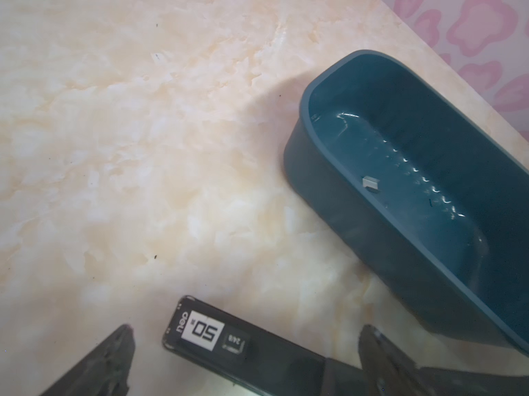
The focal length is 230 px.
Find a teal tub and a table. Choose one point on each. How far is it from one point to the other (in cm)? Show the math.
Teal tub: at (316, 200), depth: about 19.9 cm
Table: at (101, 143), depth: about 19.1 cm
Difference in the image plane: about 18.4 cm
Depth difference = 19.9 - 19.1 = 0.8 cm
Straight-line distance = sqrt(difference in the image plane^2 + depth difference^2) = sqrt(18.4^2 + 0.8^2) = 18.4 cm
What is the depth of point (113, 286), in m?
0.154
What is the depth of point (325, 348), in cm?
17.3
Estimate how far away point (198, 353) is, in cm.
13.1
